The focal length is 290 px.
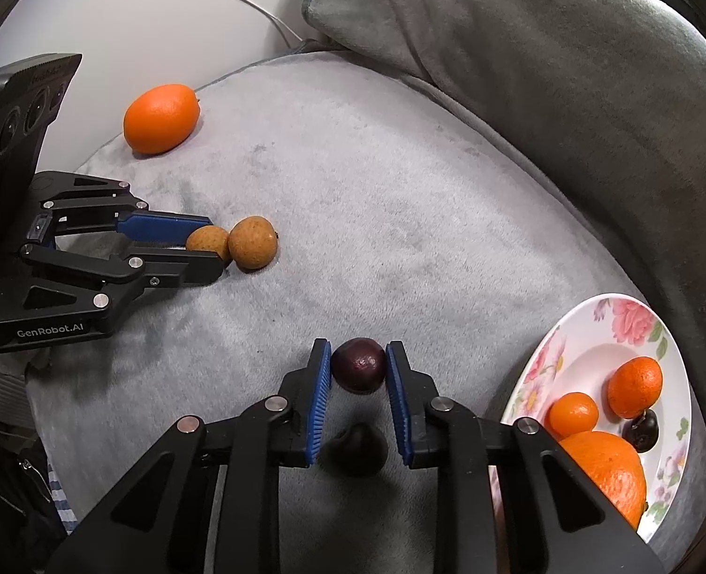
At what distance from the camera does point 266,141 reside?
7.72 inches

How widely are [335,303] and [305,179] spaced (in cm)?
8.8

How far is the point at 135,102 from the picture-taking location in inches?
6.33

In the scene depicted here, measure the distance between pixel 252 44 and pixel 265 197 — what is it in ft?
0.900

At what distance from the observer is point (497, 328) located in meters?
0.135

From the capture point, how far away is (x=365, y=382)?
111 mm

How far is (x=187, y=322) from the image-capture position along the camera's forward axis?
13.2cm

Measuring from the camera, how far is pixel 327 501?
0.098 m

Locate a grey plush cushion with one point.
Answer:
(399, 204)

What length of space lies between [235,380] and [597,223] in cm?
27.1

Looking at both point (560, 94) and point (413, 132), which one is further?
point (413, 132)

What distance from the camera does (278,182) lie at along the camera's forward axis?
6.94 inches

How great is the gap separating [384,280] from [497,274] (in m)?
0.065

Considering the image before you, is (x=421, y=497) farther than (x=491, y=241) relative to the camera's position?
No

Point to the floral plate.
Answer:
(629, 321)

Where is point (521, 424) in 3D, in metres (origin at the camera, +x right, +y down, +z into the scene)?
(0.047, 0.039, 0.064)

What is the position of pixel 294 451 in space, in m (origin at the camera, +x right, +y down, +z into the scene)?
(-0.015, 0.043, 0.066)

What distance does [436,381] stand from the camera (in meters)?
0.124

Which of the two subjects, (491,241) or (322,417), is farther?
(491,241)
